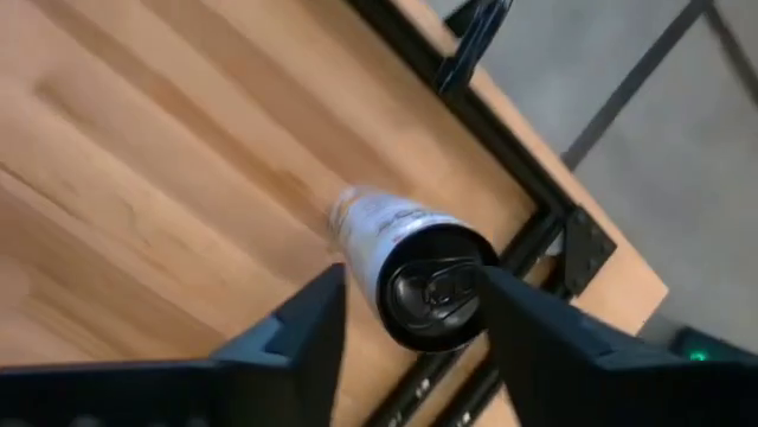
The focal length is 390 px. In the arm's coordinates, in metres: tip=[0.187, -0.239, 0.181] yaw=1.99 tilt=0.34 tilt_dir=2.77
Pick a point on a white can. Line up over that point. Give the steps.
White can: pixel (406, 243)
Going straight down, the gripper lands at: (377, 242)
Offset right in the picture ≈ 0.009 m
Offset up in the picture ≈ 0.001 m
Picture right, in the arm's axes = (cos(yaw), sin(yaw)) = (cos(1.99), sin(1.99)) = (-0.407, 0.913)
Picture up, in the arm's axes = (-sin(yaw), cos(yaw)) = (-0.913, -0.407)
Move = offset right × picture right + offset up × picture up = 0.009 × (-0.407, 0.913) + 0.001 × (-0.913, -0.407) = (-0.005, 0.008) m
Target = tip + move = (0.187, -0.239) + (-0.005, 0.008) = (0.182, -0.231) m
Length of the move = √((-0.005)² + 0.008²) = 0.009 m
Lined up to begin with (within 0.02 m)? 0.009 < 0.02, so yes
